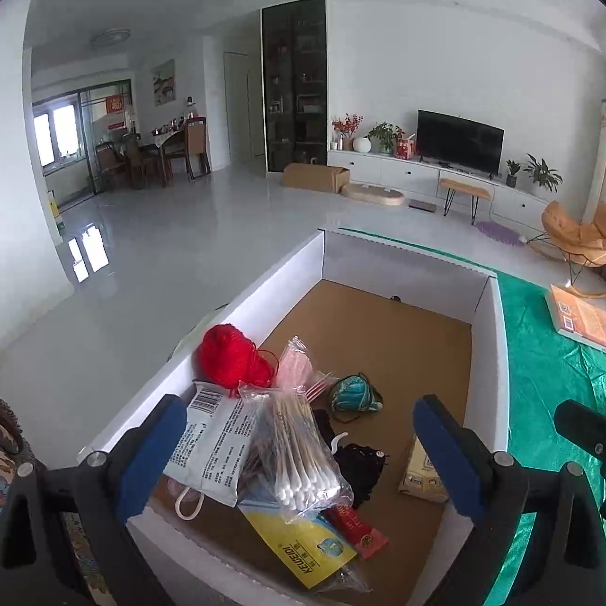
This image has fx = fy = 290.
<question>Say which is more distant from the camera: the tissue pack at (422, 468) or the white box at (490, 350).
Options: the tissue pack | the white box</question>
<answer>the white box</answer>
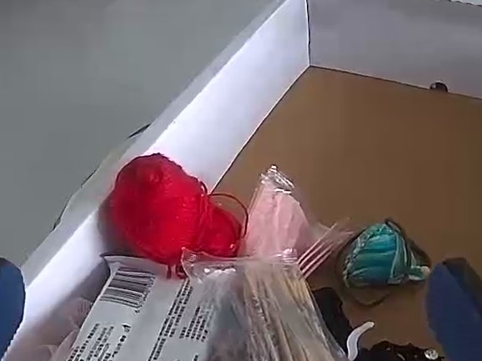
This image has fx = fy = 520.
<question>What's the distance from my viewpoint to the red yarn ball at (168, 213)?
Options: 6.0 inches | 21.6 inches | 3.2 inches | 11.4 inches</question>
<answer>11.4 inches</answer>
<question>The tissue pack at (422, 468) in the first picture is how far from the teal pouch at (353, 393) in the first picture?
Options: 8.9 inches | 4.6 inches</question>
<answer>4.6 inches</answer>
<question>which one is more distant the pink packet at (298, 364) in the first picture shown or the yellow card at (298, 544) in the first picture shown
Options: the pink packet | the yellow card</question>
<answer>the pink packet</answer>
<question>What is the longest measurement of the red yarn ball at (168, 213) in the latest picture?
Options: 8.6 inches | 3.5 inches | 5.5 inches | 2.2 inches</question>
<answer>3.5 inches</answer>
